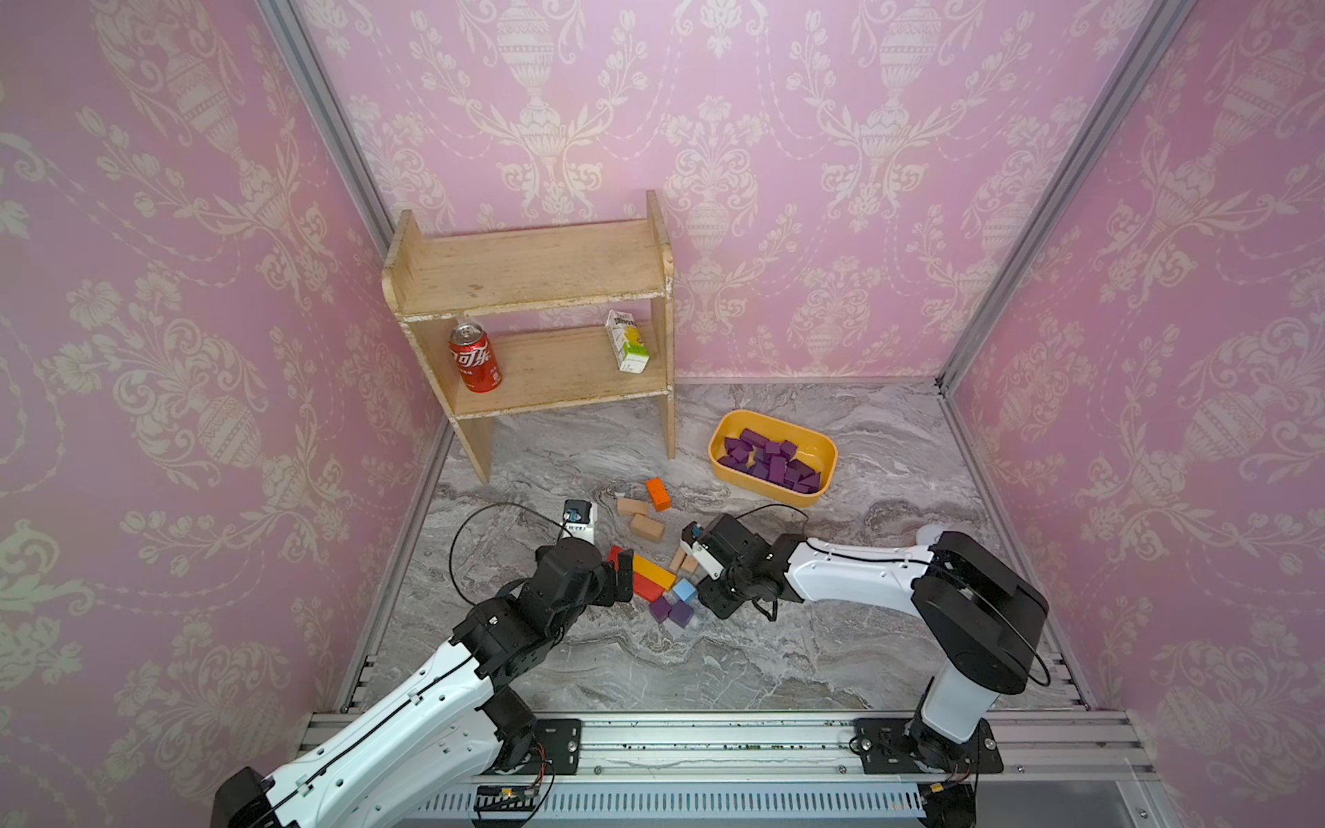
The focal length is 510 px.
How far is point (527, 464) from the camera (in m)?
1.079
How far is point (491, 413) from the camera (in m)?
0.897
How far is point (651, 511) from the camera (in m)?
1.014
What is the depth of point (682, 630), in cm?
86.8
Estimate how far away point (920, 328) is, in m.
1.152
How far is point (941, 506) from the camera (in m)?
1.013
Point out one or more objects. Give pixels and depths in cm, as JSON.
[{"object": "yellow wooden brick", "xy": [643, 567], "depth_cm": 92.5}, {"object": "orange wooden brick", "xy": [660, 499], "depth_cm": 100.1}, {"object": "red cola can", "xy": [471, 350], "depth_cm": 83.9}, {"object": "purple cube brick", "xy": [680, 613], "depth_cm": 86.2}, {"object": "natural wood flat brick", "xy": [646, 526], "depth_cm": 96.0}, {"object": "white green juice carton", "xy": [631, 354], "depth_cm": 90.6}]
